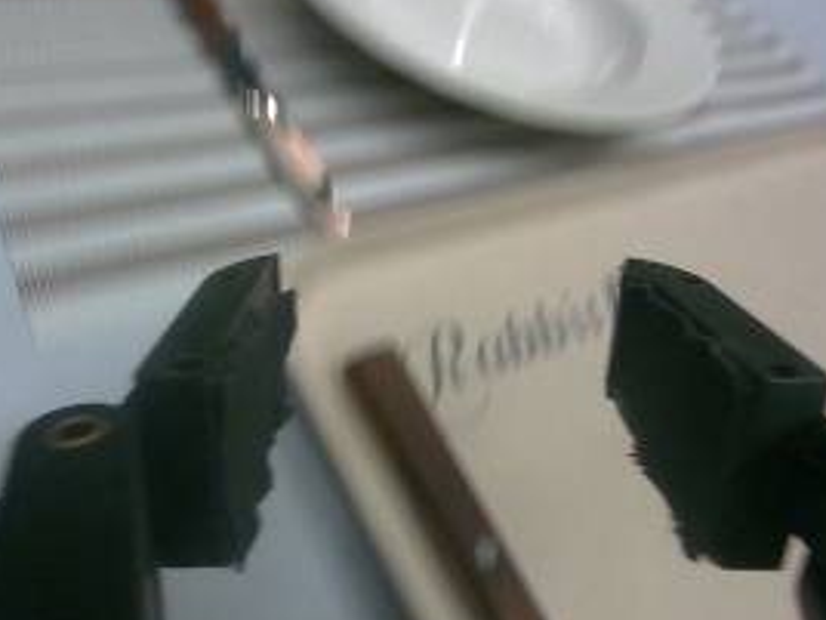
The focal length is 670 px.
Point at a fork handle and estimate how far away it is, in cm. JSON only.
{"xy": [436, 464], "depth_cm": 18.0}
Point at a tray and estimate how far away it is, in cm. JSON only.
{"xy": [818, 269], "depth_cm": 28.6}
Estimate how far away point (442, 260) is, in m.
0.228
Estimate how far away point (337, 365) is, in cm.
19.3
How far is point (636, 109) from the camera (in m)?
0.267
